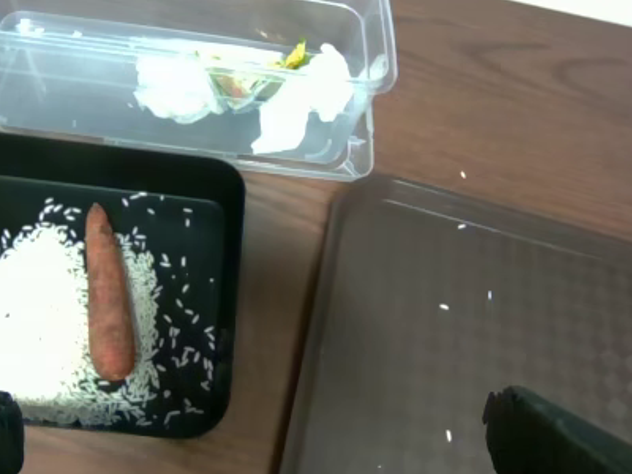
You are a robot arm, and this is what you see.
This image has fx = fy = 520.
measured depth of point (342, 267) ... 0.381 m
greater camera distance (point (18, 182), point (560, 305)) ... point (560, 305)
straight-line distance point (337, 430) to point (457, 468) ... 0.078 m
